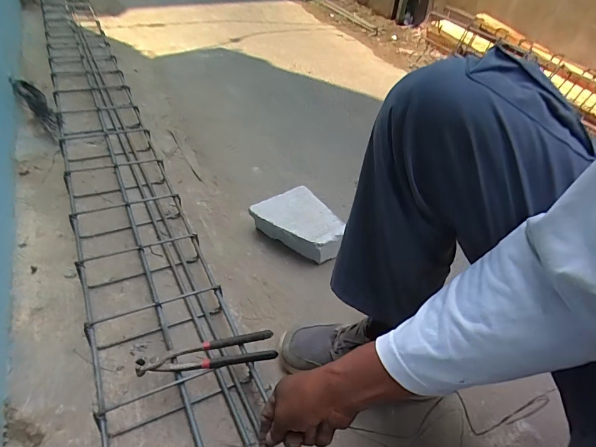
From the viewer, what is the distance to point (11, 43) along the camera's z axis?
4.726 ft

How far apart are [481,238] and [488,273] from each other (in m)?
0.127

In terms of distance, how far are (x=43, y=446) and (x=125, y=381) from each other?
5.23 inches

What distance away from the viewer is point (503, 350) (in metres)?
0.334

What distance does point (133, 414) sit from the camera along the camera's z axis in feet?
1.985

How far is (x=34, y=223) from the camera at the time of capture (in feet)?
2.923

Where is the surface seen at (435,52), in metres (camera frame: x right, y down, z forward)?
(0.676, -0.839, 1.863)

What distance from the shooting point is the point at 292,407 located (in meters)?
0.406

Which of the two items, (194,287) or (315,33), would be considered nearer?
(194,287)

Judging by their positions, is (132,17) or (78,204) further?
(132,17)

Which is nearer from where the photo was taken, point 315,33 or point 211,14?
point 315,33

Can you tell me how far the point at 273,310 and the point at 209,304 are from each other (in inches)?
5.09

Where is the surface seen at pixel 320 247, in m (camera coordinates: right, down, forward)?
(0.049, 0.053, 0.827)

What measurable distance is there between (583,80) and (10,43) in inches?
81.13

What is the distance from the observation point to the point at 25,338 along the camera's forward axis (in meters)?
0.675

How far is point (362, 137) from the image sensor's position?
1.429 metres

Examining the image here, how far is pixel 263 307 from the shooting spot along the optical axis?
78.4cm

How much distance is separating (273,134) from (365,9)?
5.097 feet

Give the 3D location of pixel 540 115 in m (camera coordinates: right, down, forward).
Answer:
(0.225, -0.101, 0.353)

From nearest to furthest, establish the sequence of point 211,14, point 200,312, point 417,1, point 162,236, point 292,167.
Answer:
point 200,312, point 162,236, point 292,167, point 417,1, point 211,14

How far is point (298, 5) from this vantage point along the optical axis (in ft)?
7.593

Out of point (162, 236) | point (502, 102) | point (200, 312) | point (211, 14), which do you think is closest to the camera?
point (502, 102)

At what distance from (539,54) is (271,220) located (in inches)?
47.51
